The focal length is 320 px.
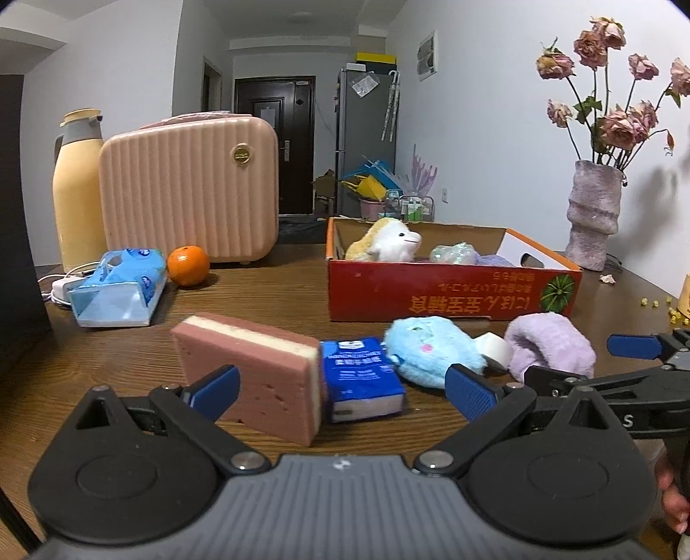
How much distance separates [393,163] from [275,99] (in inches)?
93.52

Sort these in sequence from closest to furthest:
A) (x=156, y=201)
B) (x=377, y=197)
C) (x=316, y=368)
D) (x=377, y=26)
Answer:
1. (x=316, y=368)
2. (x=156, y=201)
3. (x=377, y=197)
4. (x=377, y=26)

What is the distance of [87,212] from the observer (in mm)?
426

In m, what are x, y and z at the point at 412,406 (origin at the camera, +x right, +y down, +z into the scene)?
(0.053, 0.091, 0.232)

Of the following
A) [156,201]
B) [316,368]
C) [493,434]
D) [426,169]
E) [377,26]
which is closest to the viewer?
[493,434]

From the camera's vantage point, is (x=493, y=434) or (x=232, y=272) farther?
(x=232, y=272)

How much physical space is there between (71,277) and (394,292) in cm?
47.9

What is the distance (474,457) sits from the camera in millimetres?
61

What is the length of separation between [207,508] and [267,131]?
0.476 meters

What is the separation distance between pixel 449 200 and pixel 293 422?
73.91 inches

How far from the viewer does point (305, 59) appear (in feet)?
12.373

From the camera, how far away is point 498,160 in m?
1.272

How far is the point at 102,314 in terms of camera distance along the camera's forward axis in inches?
11.57

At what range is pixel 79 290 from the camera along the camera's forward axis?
274 mm

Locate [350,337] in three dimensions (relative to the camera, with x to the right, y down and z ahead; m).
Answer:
(0.008, 0.050, 0.323)

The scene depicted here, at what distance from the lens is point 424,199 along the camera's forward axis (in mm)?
2028

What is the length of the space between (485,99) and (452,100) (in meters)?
0.410

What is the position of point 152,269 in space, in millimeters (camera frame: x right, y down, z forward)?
(-236, -24, 351)

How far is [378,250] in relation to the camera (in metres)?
0.373

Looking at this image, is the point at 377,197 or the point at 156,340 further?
the point at 377,197

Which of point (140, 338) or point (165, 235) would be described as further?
point (165, 235)

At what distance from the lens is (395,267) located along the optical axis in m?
0.321

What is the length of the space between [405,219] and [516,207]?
2.997 feet
